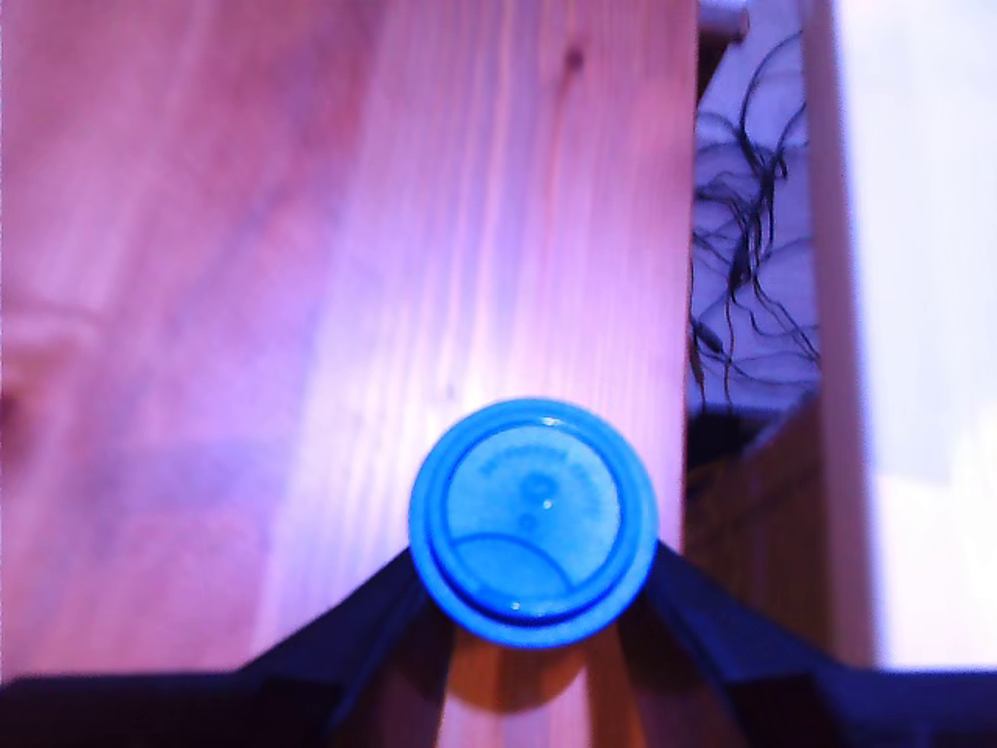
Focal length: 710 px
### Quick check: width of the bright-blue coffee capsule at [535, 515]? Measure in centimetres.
I'd estimate 3.4 centimetres.

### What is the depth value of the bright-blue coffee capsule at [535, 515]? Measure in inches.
Depth: 3.8 inches.

